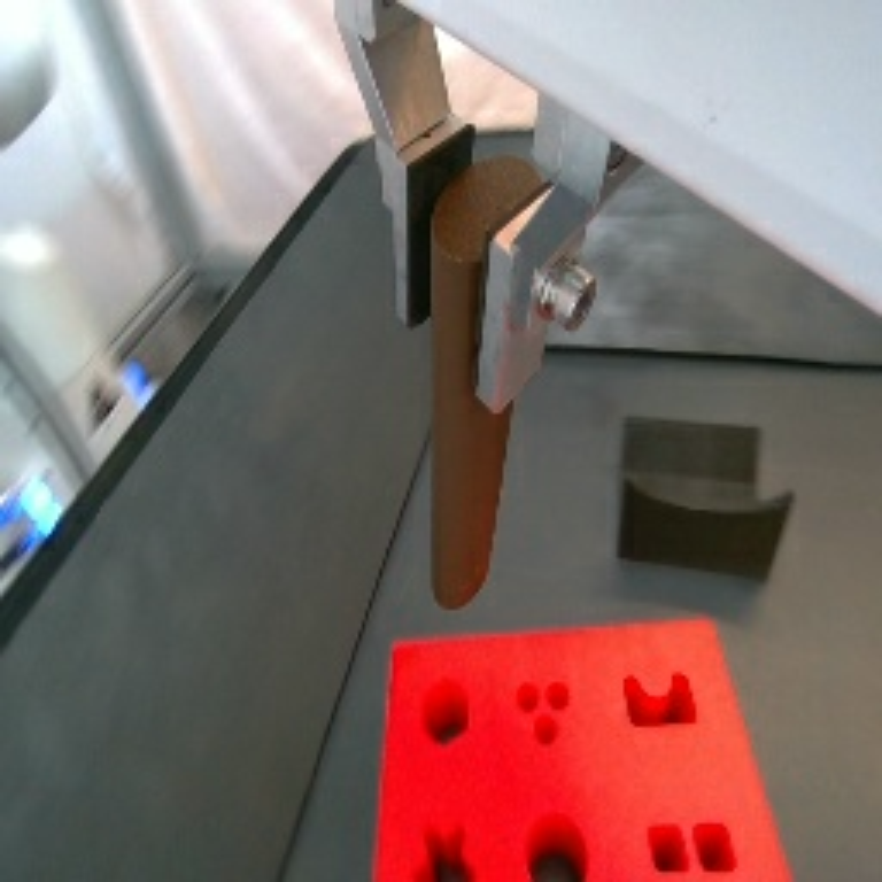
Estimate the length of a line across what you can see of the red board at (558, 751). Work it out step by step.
Physical size ≈ 22.5 cm
Edge pixels: (387, 751), (749, 751)
Apparent size = 749 − 387 = 362 px
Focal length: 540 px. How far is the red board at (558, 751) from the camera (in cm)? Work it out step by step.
Depth = focal length × physical size ÷ apparent size = 540 × 22.5 ÷ 362 = 33.6 cm
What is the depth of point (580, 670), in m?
0.370
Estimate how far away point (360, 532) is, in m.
0.501
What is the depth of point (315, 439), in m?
0.501
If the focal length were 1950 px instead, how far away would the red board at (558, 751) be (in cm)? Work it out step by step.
Depth = focal length × physical size ÷ apparent size = 1950 × 22.5 ÷ 362 = 121.2 cm
